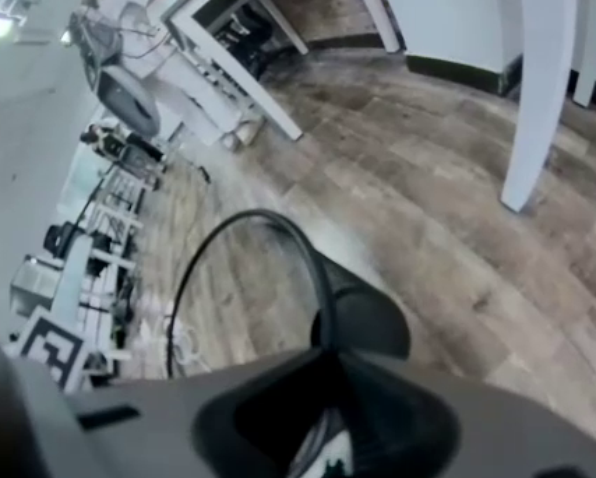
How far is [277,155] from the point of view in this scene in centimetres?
105.3

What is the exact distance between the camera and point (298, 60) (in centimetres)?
166.6

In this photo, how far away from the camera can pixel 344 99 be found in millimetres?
906

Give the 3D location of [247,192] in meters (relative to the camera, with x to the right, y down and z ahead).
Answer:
(-0.267, -0.246, 1.091)

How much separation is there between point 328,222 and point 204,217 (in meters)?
0.987

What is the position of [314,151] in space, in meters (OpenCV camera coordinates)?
(0.066, -0.379, 0.867)

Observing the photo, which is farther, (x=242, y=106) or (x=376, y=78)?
(x=242, y=106)

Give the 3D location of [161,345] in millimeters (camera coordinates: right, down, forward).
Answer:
(-888, 660, 1145)

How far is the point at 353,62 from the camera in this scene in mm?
1030

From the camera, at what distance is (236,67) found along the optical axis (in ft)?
2.277

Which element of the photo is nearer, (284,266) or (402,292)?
(402,292)

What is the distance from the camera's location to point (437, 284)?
39.8 centimetres

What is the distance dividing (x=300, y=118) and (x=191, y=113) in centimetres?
69.7

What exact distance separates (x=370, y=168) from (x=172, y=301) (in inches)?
53.03

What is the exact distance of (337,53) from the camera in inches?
48.64

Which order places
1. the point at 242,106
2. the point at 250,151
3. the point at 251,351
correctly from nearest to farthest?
the point at 251,351 → the point at 250,151 → the point at 242,106

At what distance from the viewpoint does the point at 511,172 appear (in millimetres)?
265

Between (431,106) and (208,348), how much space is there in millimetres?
1294

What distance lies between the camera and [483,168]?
406mm

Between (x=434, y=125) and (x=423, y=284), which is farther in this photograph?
(x=434, y=125)

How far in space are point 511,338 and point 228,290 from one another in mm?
946

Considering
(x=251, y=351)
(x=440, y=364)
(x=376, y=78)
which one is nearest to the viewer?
(x=440, y=364)

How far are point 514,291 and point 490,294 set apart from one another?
5.3 cm
